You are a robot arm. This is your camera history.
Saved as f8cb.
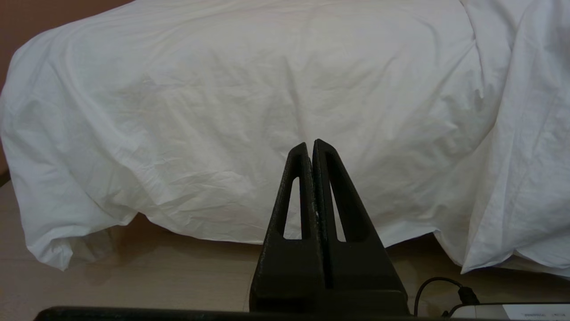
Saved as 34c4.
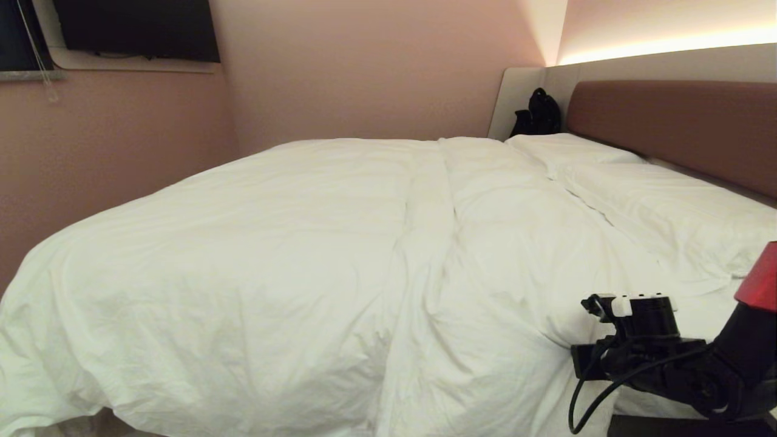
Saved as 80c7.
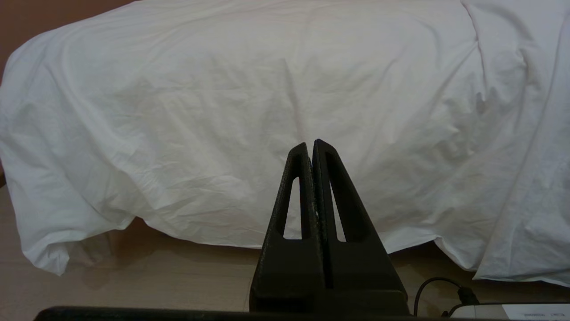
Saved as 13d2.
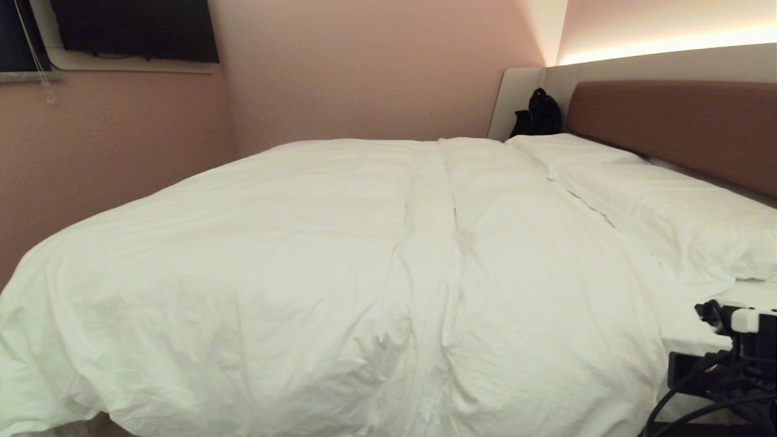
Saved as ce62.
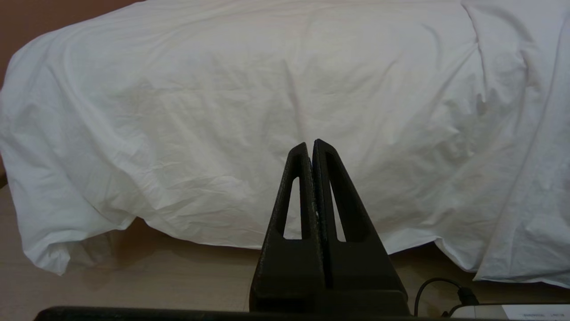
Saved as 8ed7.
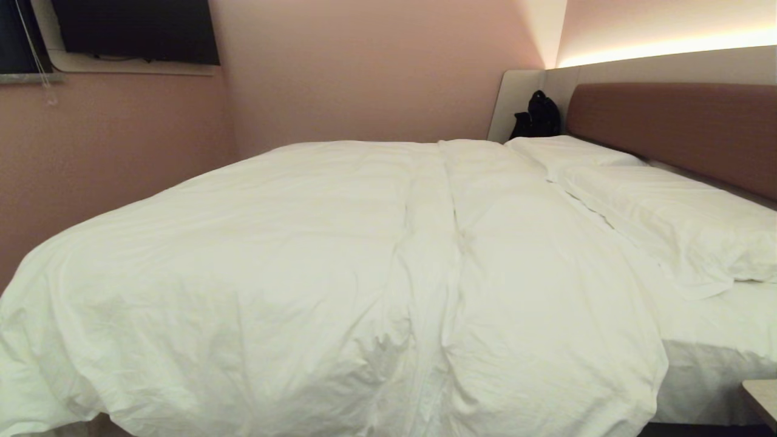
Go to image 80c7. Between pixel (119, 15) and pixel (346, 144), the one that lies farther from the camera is pixel (119, 15).
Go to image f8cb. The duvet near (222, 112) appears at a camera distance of 53.2 cm.
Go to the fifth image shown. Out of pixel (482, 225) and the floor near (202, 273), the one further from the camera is the floor near (202, 273).
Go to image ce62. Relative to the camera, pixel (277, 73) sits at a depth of 50.5 cm.
